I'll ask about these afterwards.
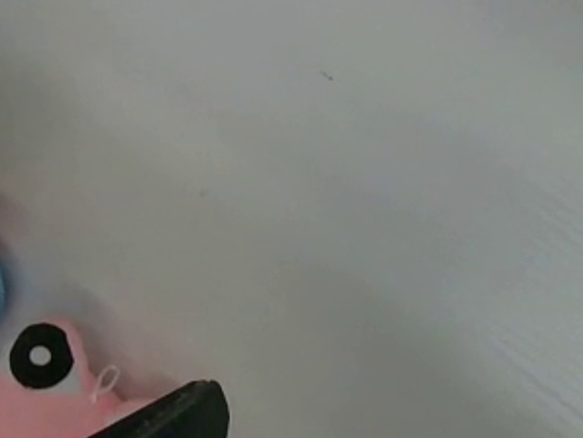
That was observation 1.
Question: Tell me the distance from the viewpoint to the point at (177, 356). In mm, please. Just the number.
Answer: 407

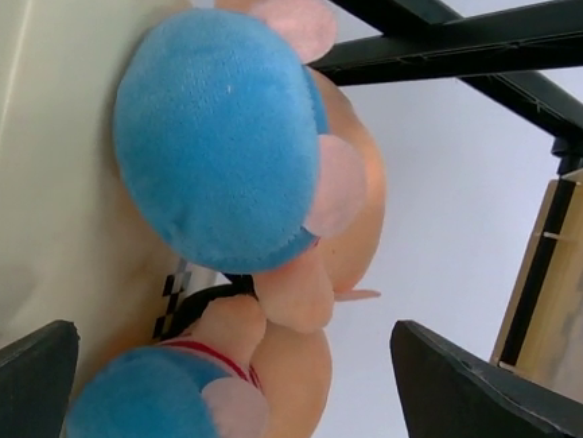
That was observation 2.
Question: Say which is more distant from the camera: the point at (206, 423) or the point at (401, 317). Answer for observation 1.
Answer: point at (401, 317)

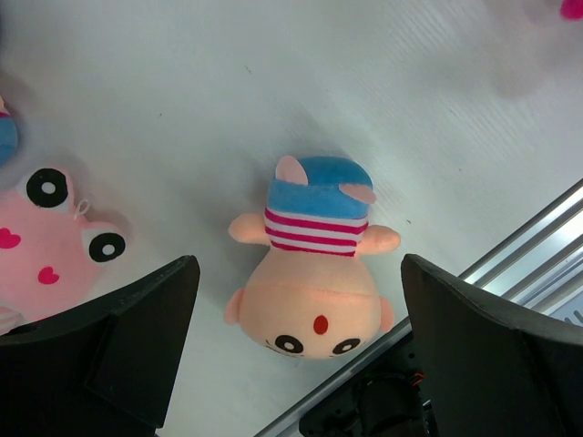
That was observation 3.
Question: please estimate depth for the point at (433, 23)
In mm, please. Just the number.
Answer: 286

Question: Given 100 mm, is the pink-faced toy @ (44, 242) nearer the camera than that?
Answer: No

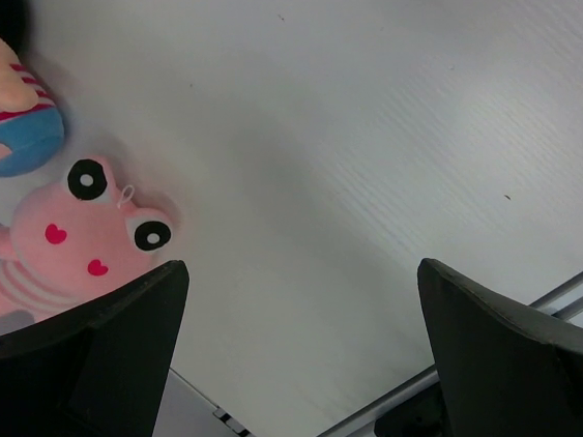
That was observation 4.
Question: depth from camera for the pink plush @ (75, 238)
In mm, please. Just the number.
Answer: 305

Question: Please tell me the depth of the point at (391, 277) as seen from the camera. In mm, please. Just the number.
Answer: 321

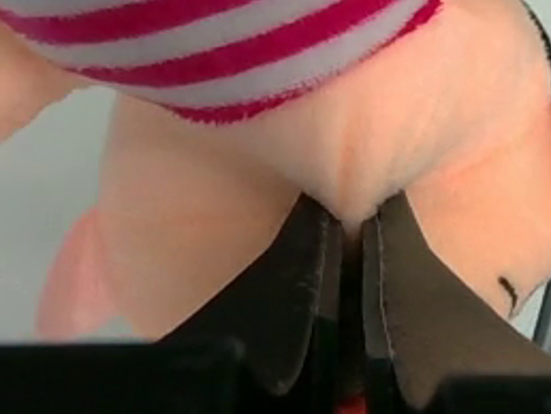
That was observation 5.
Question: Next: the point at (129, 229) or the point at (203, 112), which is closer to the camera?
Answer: point at (203, 112)

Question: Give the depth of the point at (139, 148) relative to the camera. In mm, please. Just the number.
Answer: 159

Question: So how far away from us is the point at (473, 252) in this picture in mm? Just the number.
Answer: 150

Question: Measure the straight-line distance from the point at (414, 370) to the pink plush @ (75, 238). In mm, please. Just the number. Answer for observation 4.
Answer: 298

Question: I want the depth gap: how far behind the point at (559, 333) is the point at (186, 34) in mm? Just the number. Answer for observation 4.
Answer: 214

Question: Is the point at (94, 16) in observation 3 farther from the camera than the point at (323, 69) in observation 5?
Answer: Yes

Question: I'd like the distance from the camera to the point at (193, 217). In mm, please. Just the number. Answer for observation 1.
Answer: 393

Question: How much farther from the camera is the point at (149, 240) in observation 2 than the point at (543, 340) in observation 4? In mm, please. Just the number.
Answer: 157

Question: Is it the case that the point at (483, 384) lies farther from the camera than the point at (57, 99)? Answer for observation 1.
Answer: No

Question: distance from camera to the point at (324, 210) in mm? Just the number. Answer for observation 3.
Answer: 256

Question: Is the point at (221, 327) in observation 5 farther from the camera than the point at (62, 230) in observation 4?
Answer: No

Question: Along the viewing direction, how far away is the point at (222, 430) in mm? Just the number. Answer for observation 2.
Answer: 189

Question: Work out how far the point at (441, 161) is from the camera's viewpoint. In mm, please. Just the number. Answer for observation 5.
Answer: 138

